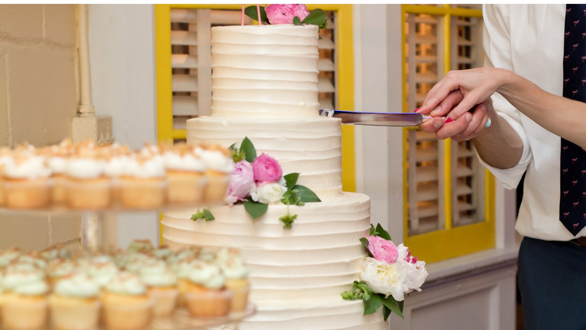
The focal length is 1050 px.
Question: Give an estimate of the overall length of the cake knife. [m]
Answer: about 0.28 meters

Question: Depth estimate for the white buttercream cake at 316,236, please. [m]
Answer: about 1.59 meters

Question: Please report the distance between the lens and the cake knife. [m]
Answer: about 1.74 meters

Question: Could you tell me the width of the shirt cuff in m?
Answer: about 0.14 meters

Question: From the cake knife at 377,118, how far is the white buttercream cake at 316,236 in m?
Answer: about 0.27 meters

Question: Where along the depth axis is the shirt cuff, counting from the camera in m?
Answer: about 2.19 meters

